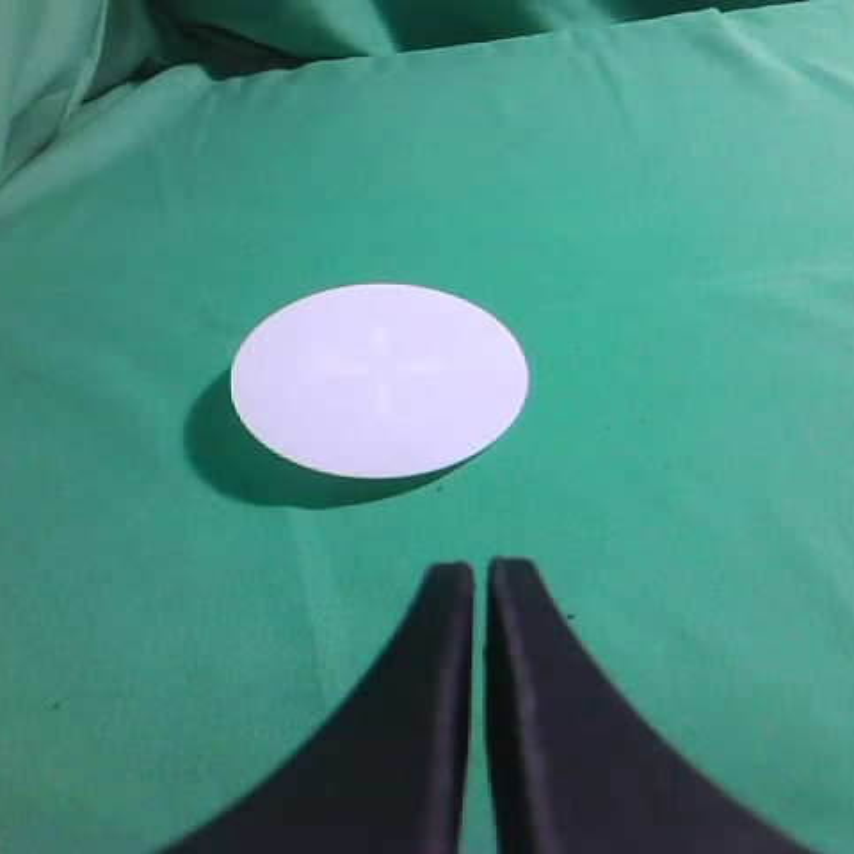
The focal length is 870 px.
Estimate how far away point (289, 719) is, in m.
0.202
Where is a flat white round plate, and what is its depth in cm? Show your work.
Location: (379, 379)
Endpoints: (232, 381), (529, 381)
Size in pixels = 529 - 232 = 297 px
True size ≈ 9.7 cm
Distance from the camera = focal length · true size / size in pixels = 870 · 9.7 / 297 = 28.4 cm
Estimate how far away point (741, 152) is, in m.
0.393
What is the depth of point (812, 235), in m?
0.340
